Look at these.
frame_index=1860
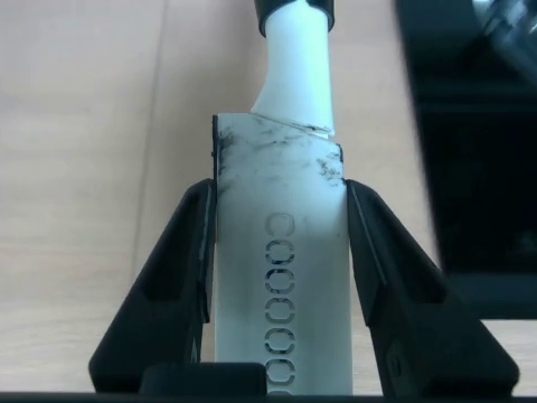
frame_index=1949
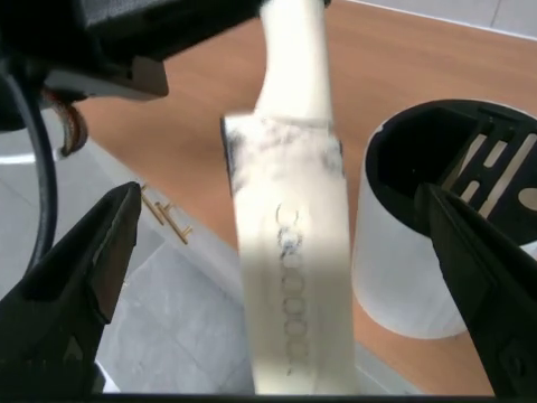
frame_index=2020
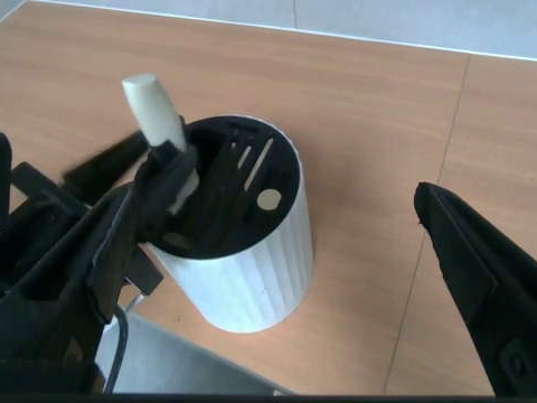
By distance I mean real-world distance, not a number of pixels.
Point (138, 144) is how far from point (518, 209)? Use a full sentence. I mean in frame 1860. Taking depth into account, point (518, 209) and point (138, 144) are 10.6 in apart.
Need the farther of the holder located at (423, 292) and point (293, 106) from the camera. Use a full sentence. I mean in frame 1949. From the camera's viewpoint, the farther of the holder located at (423, 292) and point (293, 106) is the holder located at (423, 292).
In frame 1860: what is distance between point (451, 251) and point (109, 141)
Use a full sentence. In the real scene, point (451, 251) and point (109, 141) are separated by 9.9 in, point to point.
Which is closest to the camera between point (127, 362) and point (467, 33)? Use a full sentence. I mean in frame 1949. Of the two, point (127, 362) and point (467, 33), the one nearest the camera is point (467, 33).
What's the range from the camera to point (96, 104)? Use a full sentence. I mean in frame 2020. The distance from the camera to point (96, 104) comes out to 27.9 in.
